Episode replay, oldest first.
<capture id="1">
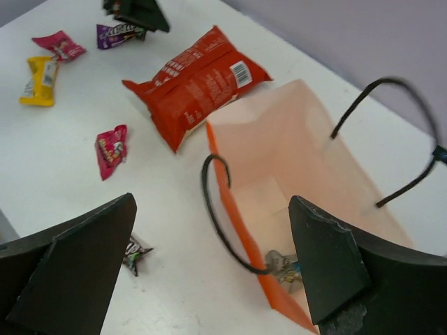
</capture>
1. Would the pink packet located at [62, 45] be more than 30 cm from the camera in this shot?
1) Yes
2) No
1
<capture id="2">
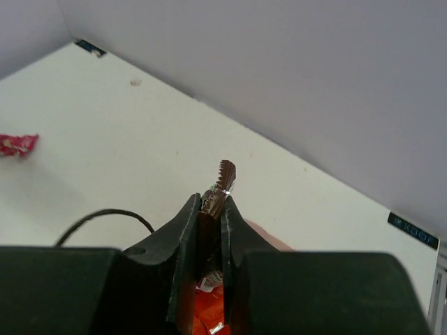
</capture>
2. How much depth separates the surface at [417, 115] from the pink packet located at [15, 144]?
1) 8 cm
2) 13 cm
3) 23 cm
2
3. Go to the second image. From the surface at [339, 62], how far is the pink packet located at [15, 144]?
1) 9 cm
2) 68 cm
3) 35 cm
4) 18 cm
2
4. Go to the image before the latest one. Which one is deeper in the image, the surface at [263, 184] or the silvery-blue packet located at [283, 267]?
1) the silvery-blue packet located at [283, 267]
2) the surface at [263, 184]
2
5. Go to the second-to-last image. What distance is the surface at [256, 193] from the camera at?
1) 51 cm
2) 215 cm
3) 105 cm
1
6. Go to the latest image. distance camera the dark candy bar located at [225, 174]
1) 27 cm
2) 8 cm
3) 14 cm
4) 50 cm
3
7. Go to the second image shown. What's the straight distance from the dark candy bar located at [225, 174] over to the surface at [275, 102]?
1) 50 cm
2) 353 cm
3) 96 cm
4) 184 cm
1
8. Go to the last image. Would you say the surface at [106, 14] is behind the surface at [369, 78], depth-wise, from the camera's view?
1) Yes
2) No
1
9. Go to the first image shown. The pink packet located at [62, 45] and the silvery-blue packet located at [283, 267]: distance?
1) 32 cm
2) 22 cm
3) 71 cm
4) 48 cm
3
